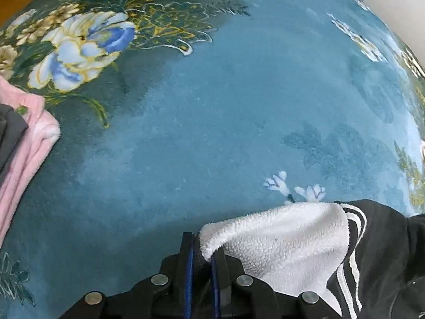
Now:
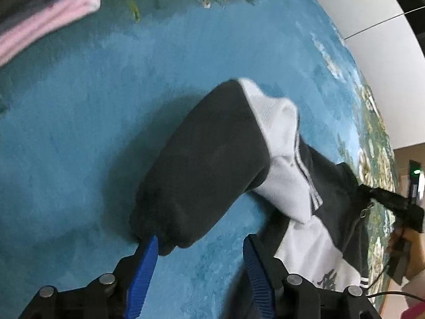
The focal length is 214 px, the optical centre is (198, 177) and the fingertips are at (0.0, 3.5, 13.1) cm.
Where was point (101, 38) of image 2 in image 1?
[76, 171]
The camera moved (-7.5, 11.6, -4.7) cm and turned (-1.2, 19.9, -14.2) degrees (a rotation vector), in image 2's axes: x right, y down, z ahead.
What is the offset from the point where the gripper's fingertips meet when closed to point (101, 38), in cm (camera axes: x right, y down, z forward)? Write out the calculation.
Same point in image 1: (76, 171)
Lens distortion: large, but it has little effect on this depth
Without the rotation = (76, 171) rotated by (1.2, -19.9, 14.2) degrees = (-44, 113)
Disparity in x = -44 - 101 = -145 px
Pixels from centre = -44 - 198 = -242 px
Depth = (focal length * move right - pixels from centre * move ahead) / disparity = (214 * (-7.5) - (-242) * (-4.7)) / (-145) = (-1605 - 1137.4) / (-145) = -2742.4 / (-145) = 18.9 cm
Right of the camera ~ -11.1 cm
Down from the camera ~ -16.0 cm
Offset = (right, down, depth) - fingertips = (-11.1, -16.0, 18.9) - (0.0, 3.5, 13.1) = (-11.1, -19.5, 5.8) cm
If I closed now, would that point be between the fingertips? no
